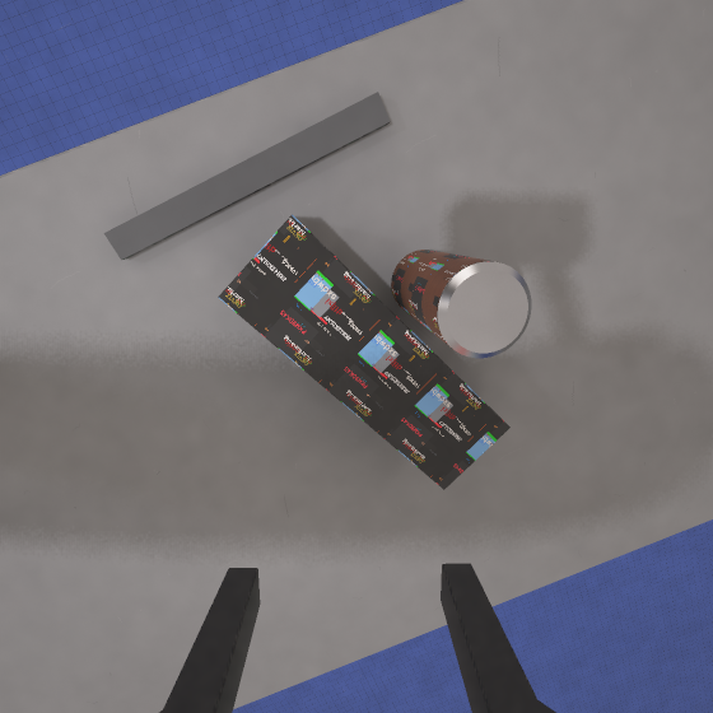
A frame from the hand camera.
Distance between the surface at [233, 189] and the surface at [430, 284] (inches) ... 6.5 in
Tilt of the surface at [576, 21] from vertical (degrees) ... 90°
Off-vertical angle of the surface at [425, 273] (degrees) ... 0°
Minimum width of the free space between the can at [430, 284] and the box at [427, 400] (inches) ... 0.3 in
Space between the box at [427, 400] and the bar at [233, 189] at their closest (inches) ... 1.1 in
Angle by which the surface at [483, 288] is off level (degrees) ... 0°
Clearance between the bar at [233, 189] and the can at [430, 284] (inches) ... 3.6 in
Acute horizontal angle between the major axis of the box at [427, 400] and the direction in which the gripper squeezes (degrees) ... 44°
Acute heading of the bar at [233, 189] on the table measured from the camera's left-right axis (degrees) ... 26°
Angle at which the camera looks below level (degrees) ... 72°
